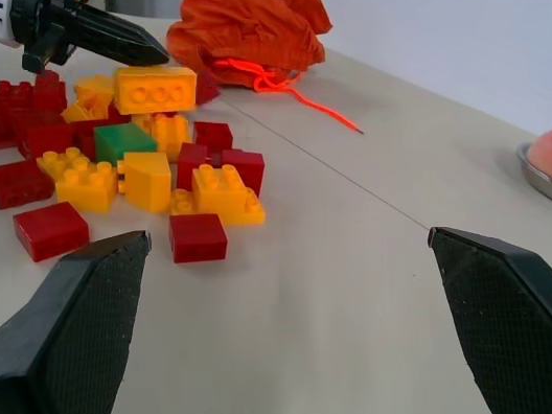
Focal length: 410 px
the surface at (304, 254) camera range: 268 mm
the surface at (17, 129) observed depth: 291 mm
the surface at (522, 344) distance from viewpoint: 68 mm
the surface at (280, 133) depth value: 425 mm
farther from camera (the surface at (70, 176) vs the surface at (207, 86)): the surface at (207, 86)
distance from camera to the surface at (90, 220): 254 mm
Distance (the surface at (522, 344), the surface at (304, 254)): 201 mm
